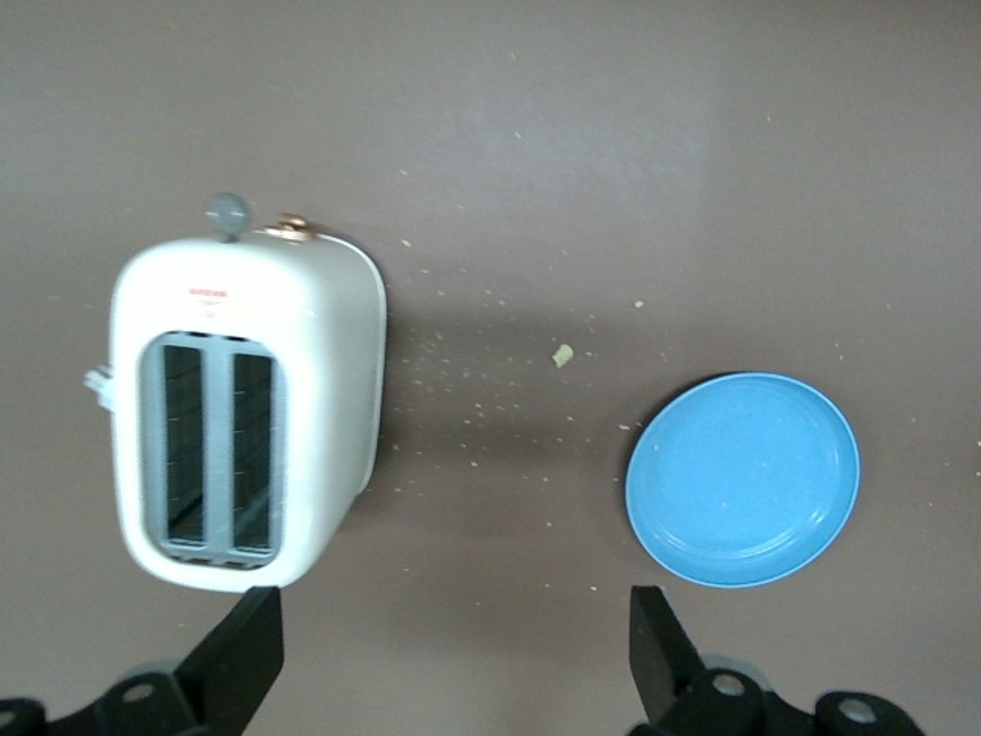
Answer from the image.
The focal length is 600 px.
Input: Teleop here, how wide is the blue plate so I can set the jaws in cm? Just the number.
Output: 20
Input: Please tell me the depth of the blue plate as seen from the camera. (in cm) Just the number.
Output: 52
